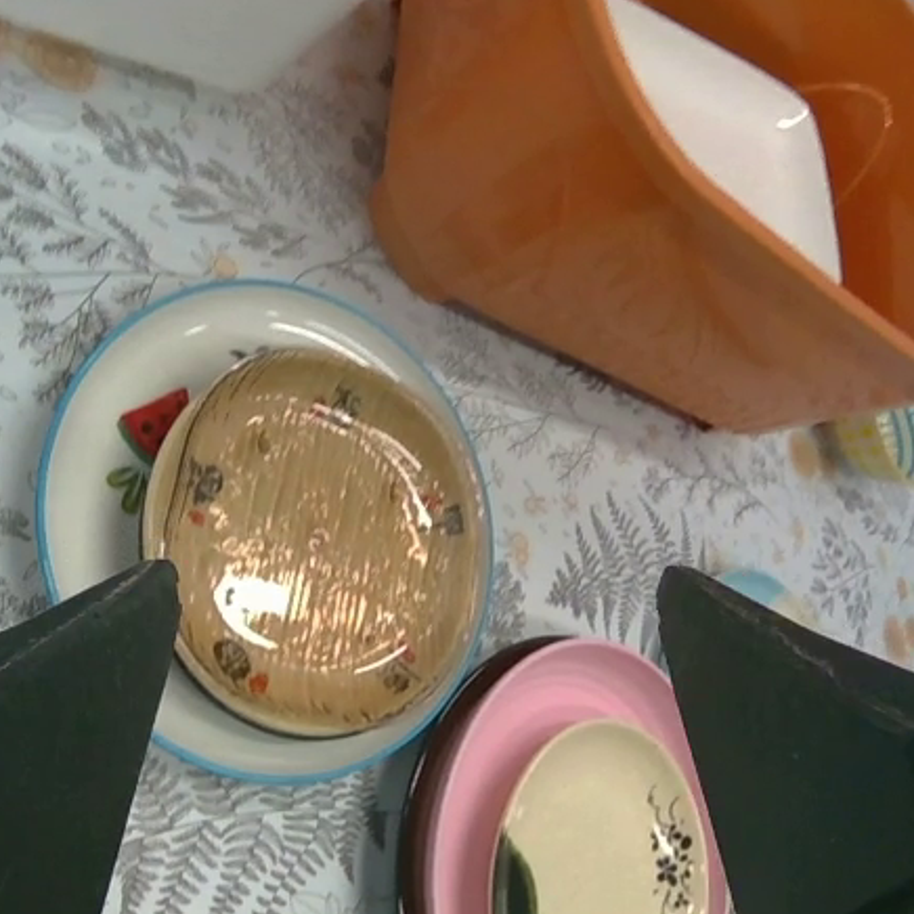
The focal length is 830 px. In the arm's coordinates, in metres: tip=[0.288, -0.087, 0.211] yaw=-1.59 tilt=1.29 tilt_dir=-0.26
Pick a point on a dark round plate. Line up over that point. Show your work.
Dark round plate: at (424, 785)
Spot straight below the gripper: (79, 667)
Gap right in the picture: about 0.131 m
Gap up in the picture: about -0.038 m
Picture right, in the arm's axes = (cos(yaw), sin(yaw)) = (cos(-1.59), sin(-1.59)) = (-0.019, -1.000)
Picture up, in the arm's axes = (-sin(yaw), cos(yaw)) = (1.000, -0.019)
Move = gap right * picture right + gap up * picture up = 0.131 * (-0.019, -1.000) + (-0.038) * (1.000, -0.019) = (-0.040, -0.130) m
New position = tip + move = (0.288, -0.087) + (-0.040, -0.130) = (0.248, -0.217) m
Length of the move = sqrt((-0.040)^2 + (-0.130)^2) = 0.136 m
Lined up to begin with (within 0.02 m)? 0.136 >= 0.02, so no
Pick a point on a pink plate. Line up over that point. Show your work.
Pink plate: at (577, 680)
Spot straight below the gripper: (79, 667)
Gap right in the picture: about 0.224 m
Gap up in the picture: about 0.008 m
Picture right, in the arm's axes = (cos(yaw), sin(yaw)) = (cos(-1.59), sin(-1.59)) = (-0.019, -1.000)
Picture up, in the arm's axes = (-sin(yaw), cos(yaw)) = (1.000, -0.019)
Move = gap right * picture right + gap up * picture up = 0.224 * (-0.019, -1.000) + 0.008 * (1.000, -0.019) = (0.004, -0.224) m
New position = tip + move = (0.288, -0.087) + (0.004, -0.224) = (0.292, -0.311) m
Length of the move = sqrt(0.004^2 + (-0.224)^2) = 0.224 m
Lined up to begin with (within 0.02 m)? 0.224 >= 0.02, so no
